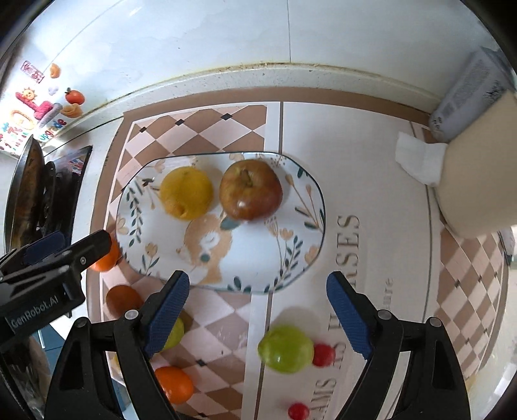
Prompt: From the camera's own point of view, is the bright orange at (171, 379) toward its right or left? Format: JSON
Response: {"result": "left"}

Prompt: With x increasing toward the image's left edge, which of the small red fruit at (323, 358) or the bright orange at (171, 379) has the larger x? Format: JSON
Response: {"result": "the bright orange"}

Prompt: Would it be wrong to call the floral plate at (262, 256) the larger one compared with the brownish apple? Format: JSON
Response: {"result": "no"}

